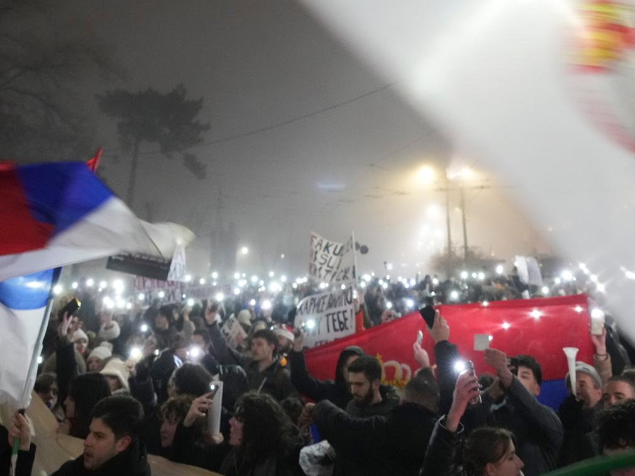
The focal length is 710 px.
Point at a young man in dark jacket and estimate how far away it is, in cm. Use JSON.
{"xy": [87, 471], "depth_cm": 281.7}
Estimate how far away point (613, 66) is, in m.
1.21
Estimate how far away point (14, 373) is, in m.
2.79
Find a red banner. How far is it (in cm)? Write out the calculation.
Location: (468, 322)
Edges: (305, 354), (588, 325)
Size in pixels = sqrt((588 - 305)^2 + (354 - 325)^2) = 284 px
Real size ≈ 196.3 cm
Distance from the camera = focal length * real size / size in pixels = 710 * 196.3 / 284 = 490.8 cm
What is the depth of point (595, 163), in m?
1.26
